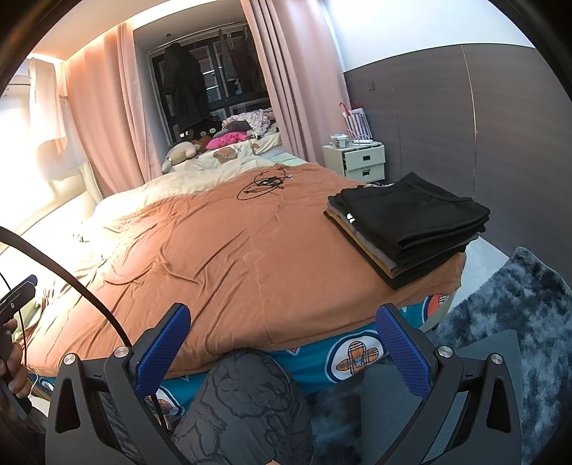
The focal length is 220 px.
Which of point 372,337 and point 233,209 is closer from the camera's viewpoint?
point 372,337

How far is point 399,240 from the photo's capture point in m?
0.31

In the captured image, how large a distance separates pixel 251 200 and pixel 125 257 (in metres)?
0.50

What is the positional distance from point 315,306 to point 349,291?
65mm

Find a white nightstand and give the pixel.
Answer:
(361, 161)

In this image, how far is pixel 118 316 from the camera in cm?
39.6

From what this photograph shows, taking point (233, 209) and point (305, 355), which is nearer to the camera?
point (305, 355)

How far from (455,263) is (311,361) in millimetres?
402

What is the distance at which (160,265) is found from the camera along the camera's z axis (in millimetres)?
534

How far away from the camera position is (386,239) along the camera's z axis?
0.33m

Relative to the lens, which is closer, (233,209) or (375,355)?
(375,355)

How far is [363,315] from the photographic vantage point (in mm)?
375

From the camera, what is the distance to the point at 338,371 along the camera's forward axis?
1.312 ft

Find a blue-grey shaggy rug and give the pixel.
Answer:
(501,315)

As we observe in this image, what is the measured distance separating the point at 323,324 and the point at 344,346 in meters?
0.08

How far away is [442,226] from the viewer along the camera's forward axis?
31.2cm

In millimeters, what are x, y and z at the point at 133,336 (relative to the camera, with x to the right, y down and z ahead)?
(-304, 198, 341)

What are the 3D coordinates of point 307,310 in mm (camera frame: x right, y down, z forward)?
(39, 120, 357)

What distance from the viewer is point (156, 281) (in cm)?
48.3
